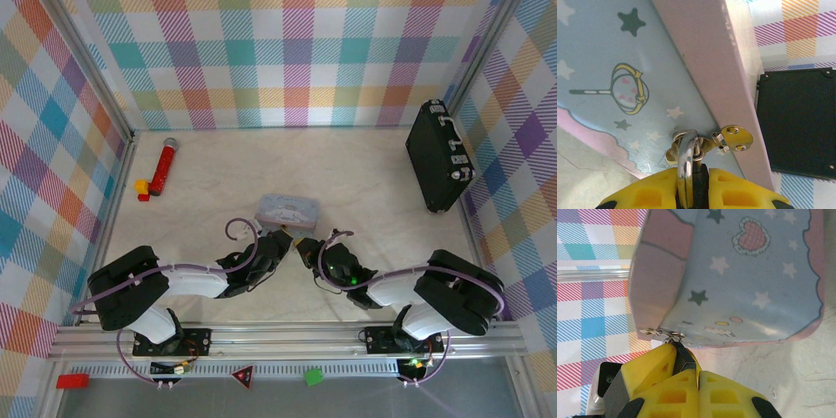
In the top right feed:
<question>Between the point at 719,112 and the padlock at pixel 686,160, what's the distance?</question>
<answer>24 millimeters</answer>
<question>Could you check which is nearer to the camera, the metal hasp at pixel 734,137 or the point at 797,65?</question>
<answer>the metal hasp at pixel 734,137</answer>
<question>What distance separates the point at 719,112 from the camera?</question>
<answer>83 millimeters</answer>
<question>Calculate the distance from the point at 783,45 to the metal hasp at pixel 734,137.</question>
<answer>677 millimeters</answer>
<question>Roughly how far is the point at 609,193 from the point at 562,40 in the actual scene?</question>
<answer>125 millimeters</answer>
